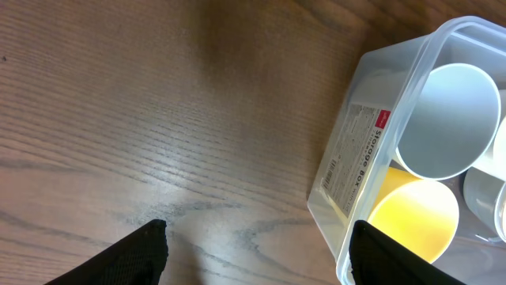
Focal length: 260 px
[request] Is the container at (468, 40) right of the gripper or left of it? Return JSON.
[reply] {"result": "right"}
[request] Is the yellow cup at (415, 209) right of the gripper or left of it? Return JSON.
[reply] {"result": "right"}
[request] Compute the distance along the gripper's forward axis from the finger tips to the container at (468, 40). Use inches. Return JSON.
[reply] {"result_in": 3.9}
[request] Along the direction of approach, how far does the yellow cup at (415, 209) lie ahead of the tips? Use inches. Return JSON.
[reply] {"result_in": 3.5}
